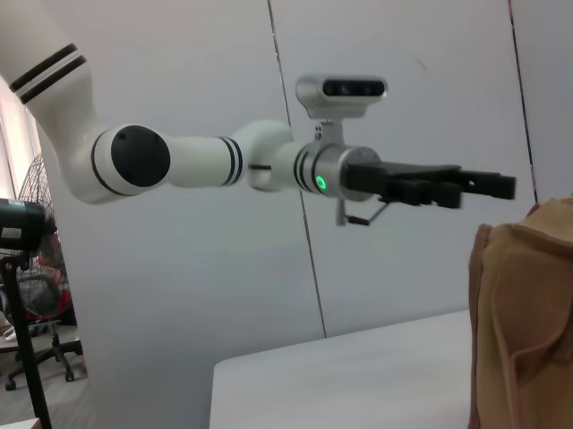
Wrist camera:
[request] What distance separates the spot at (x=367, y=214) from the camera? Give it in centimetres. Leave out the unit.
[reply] 91.4
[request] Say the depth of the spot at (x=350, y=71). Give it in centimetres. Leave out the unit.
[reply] 89.3
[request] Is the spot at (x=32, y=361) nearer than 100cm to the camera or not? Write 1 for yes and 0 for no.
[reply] 0
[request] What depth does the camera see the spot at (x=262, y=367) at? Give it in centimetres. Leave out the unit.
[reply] 80.1
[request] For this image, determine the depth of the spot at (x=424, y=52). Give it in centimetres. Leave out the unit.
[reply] 90.7
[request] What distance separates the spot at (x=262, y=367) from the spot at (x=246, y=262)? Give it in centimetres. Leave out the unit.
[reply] 17.6
